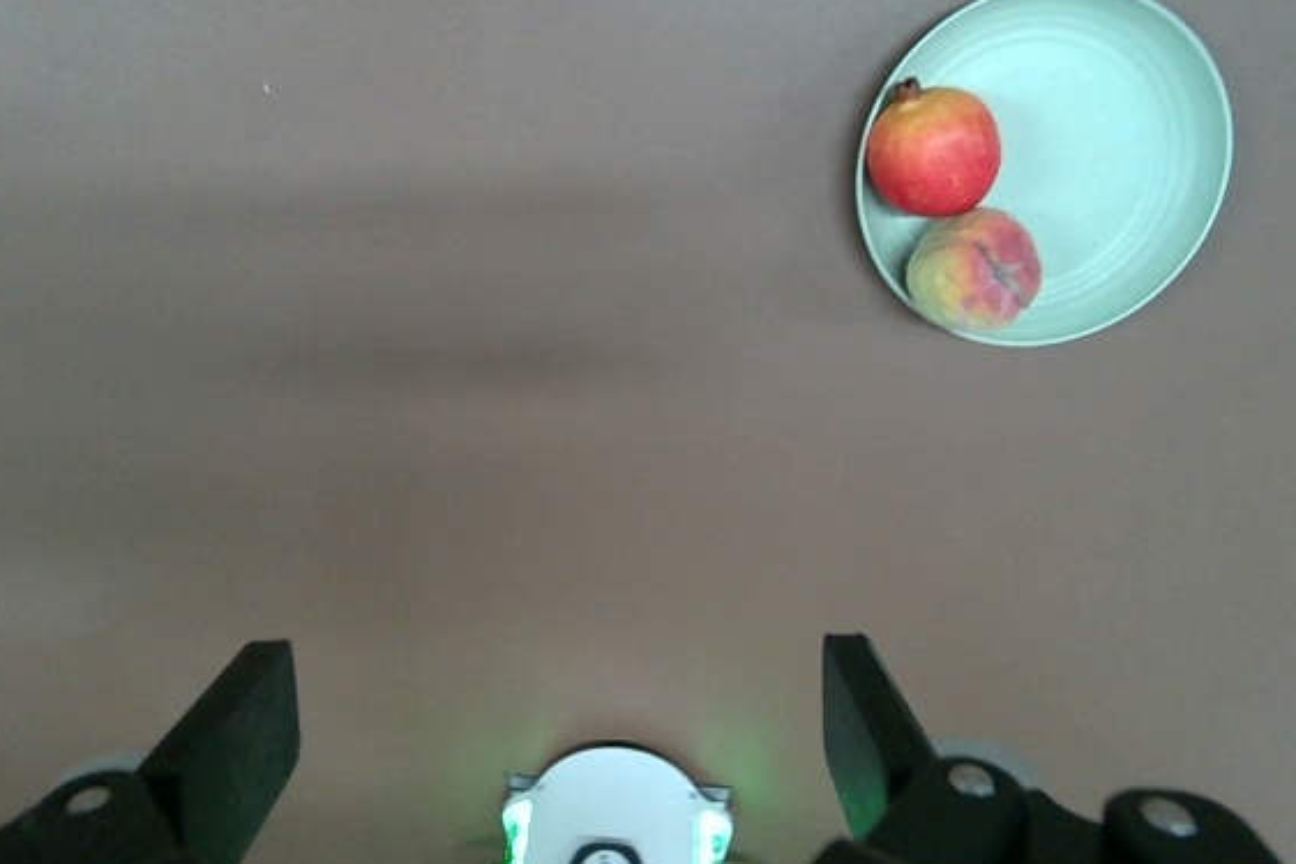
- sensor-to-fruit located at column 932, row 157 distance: 50.9 centimetres
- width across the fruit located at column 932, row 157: 7.5 centimetres
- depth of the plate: 54.8 centimetres
